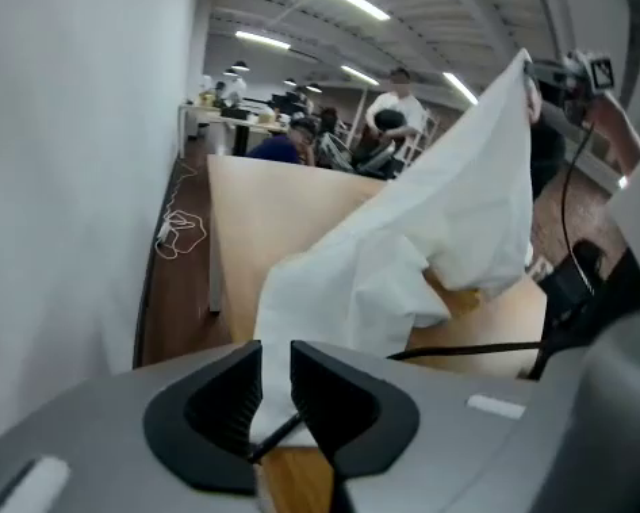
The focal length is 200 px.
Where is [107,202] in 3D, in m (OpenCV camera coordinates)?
(-0.648, -0.165, 0.406)

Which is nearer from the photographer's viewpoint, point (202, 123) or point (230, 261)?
point (230, 261)

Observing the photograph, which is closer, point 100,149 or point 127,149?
point 100,149

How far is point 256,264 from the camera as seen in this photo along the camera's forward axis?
267mm

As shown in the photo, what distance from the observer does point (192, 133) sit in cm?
303.2

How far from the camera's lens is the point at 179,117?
1891mm

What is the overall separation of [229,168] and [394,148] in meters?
1.705

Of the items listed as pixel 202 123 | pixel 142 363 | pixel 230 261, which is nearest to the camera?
pixel 230 261

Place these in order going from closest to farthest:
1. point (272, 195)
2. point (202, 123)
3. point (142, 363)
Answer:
point (272, 195)
point (142, 363)
point (202, 123)

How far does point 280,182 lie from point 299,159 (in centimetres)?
86.2

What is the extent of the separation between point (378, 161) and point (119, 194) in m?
1.870

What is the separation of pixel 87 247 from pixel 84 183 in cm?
16.4

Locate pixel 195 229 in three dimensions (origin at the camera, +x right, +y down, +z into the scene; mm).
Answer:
(-971, -211, 1398)

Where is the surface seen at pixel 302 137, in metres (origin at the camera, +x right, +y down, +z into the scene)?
(-0.092, -0.807, 1.259)

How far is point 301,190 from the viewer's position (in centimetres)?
51.3

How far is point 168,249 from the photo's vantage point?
1.142 m

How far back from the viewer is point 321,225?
413 mm

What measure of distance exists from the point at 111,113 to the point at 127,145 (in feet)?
0.711

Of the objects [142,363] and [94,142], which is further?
[142,363]

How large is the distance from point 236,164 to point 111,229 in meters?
0.481

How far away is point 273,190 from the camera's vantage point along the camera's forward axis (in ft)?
1.511

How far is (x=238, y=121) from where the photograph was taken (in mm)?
1406

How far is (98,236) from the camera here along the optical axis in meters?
0.357
